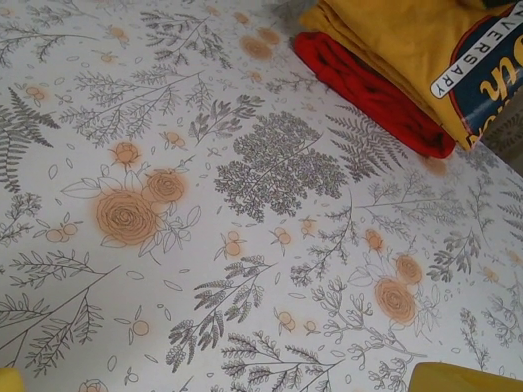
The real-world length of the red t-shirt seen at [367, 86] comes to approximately 21.9 cm.
